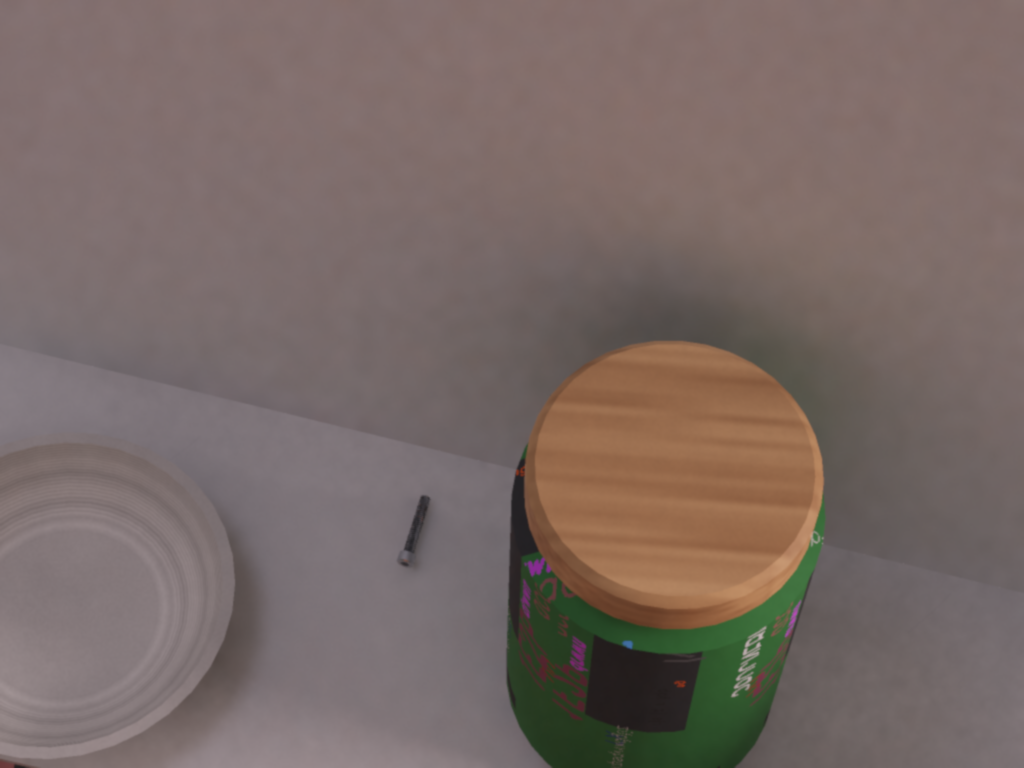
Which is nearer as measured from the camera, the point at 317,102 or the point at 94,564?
the point at 317,102

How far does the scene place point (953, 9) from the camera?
0.42m

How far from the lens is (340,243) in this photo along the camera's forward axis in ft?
1.82

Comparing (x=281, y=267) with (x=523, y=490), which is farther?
(x=281, y=267)

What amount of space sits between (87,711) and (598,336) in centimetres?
16.3

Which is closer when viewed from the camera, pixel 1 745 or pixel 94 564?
pixel 1 745

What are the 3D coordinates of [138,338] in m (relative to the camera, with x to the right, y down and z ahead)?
(-0.099, -0.012, 0.627)

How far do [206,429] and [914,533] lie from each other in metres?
0.19

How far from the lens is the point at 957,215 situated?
1.573 ft

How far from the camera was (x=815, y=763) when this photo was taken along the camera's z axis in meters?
0.60

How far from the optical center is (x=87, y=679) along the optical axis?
602 millimetres

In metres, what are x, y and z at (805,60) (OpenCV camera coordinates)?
(0.056, -0.062, 0.448)

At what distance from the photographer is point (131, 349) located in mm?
634

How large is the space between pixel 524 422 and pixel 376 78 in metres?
0.14

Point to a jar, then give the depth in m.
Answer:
(659, 558), 0.487 m

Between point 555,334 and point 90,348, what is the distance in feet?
0.48

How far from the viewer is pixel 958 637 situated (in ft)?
2.02

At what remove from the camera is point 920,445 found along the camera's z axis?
0.57 meters
